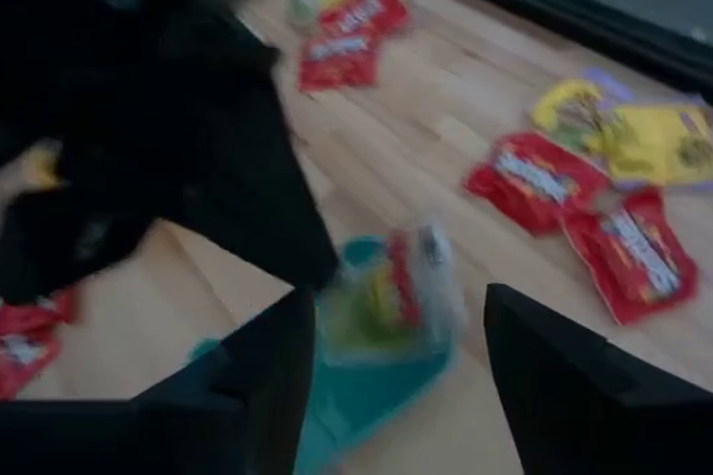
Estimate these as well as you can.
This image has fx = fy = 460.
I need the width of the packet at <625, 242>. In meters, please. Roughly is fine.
0.06 meters
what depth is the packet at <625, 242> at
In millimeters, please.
298 millimeters
